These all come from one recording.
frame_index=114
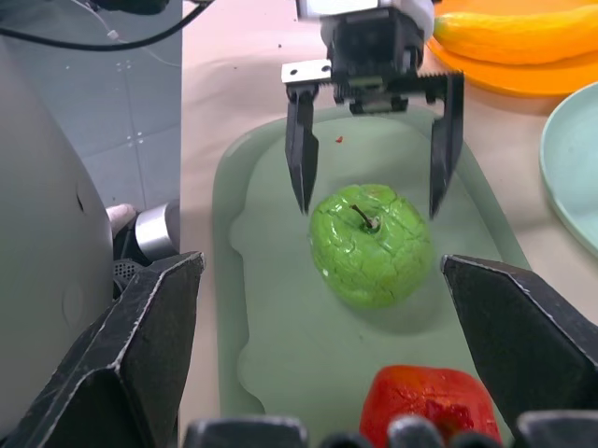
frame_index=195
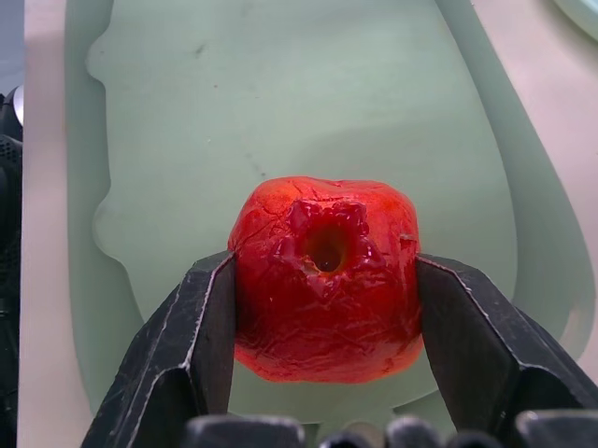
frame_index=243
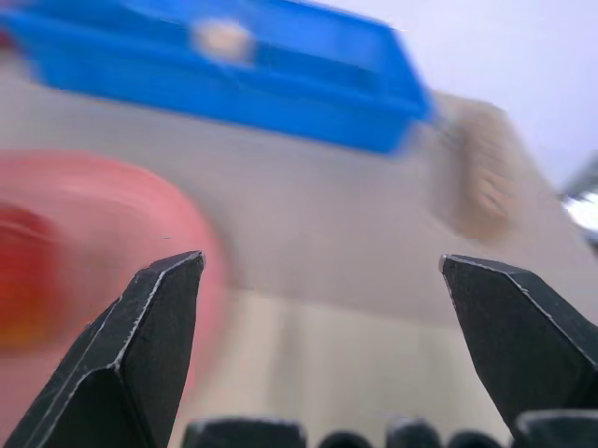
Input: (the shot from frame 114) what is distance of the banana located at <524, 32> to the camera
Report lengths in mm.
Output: Roughly 298 mm.
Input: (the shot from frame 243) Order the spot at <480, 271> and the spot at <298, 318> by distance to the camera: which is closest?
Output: The spot at <480, 271>.
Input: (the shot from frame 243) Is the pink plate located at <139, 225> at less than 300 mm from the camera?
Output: Yes.
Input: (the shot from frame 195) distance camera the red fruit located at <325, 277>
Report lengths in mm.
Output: Roughly 82 mm.
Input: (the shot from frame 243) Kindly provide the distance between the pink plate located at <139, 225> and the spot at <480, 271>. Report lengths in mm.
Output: Roughly 195 mm.
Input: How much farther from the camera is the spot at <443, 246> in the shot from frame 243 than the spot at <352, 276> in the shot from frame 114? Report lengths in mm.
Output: 103 mm.
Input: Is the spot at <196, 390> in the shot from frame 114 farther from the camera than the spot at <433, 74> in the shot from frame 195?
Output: Yes.
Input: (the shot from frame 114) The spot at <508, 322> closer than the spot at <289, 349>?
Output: Yes.
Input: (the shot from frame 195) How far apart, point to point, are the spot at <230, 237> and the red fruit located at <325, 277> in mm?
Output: Roughly 34 mm.
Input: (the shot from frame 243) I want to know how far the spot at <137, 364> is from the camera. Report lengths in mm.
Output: Roughly 61 mm.
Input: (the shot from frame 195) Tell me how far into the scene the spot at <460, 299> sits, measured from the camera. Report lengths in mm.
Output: Roughly 73 mm.
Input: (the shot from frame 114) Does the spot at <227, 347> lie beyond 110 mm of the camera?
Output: Yes.
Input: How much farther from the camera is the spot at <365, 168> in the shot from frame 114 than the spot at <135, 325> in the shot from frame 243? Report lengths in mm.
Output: 215 mm.
